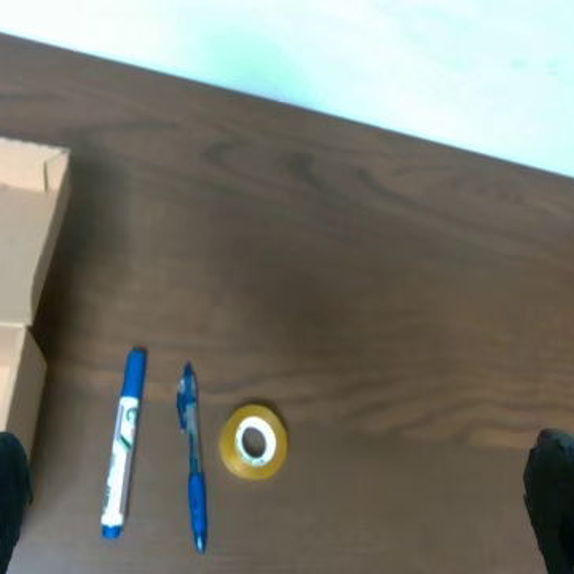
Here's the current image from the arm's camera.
object width the yellow tape roll at x=251, y=464	2.2 inches.
the blue pen at x=187, y=385 depth (from camera)	17.2 inches.
